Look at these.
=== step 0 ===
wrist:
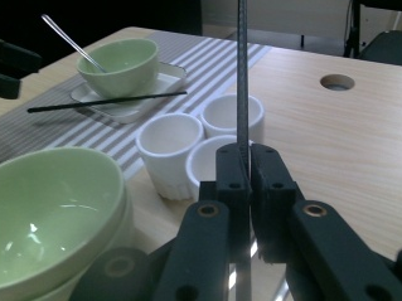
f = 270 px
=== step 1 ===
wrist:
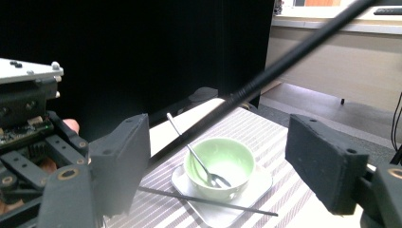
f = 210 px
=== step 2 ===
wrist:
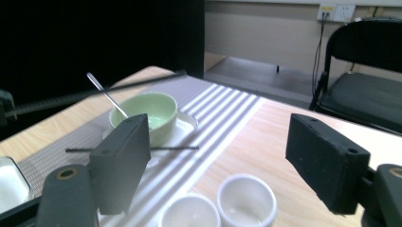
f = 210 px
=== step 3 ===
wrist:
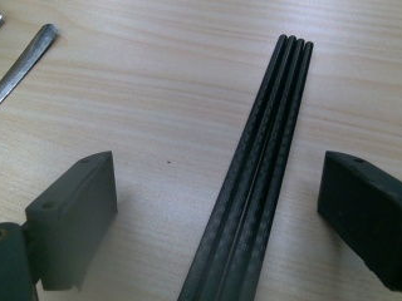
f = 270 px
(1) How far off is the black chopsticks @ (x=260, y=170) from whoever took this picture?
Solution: It's 109 millimeters away.
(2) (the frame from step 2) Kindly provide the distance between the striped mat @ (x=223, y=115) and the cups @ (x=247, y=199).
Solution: Looks like 222 millimeters.
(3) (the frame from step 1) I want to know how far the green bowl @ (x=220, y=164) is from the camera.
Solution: 406 millimeters from the camera.
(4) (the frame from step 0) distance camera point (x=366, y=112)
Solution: It's 339 millimeters away.
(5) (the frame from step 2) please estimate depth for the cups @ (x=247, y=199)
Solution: Its depth is about 250 millimeters.
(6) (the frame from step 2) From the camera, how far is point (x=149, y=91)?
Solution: It's about 562 millimeters away.
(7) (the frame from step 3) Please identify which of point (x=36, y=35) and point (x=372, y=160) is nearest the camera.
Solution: Point (x=372, y=160) is closer to the camera.
